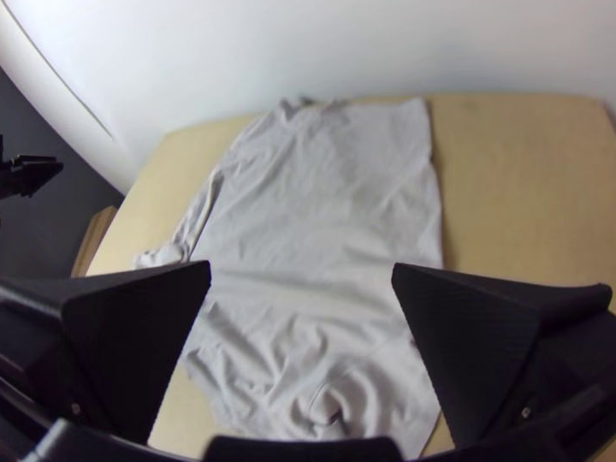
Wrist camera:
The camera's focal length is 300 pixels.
> What depth does the camera see the shirt at [322, 205] at? Tell me briefly.
Roughly 46.9 cm from the viewpoint.
> From the camera's point of view, is pixel [280, 255] or pixel [199, 76] farther away? Tell me briefly.
Pixel [199, 76] is deeper.
> Find the depth of pixel [304, 334]. Tell me briefly.
37.4 cm, roughly.
> Please tell me the depth of pixel [316, 305] as seen from the camera. Tell me briefly.
That's 38.9 cm.
> Can you tell me whether pixel [535, 105] or pixel [531, 192] is closer to the camera? Tell me briefly.
Pretty sure it's pixel [531, 192].
> Tell me the distance between the camera and pixel [330, 325]. Tell me briefly.
Approximately 36.7 cm.
